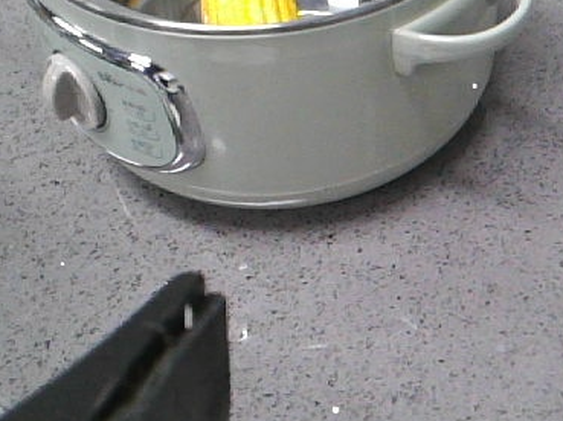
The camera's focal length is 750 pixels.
[request] If the metal knob were dragged vertically to the bottom of the photo, would the bottom-right quarter contain it?
[reply] no
[request] If I rotate the picture 270 degrees clockwise, is the gripper above or below the metal knob?
[reply] above
